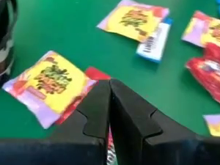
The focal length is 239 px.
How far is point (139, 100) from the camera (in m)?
0.08
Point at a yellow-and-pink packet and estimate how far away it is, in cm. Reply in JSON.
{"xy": [47, 80], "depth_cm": 27.8}
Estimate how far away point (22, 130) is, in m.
0.25
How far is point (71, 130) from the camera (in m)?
0.06
